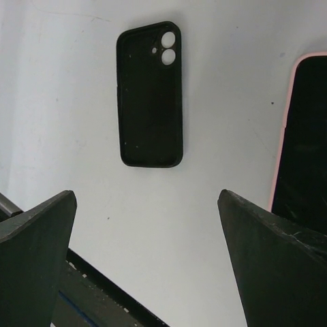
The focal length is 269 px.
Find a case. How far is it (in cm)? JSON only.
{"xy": [150, 95], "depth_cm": 29.9}
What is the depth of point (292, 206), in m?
0.229
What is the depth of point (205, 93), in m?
0.271
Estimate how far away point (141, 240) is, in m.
0.325
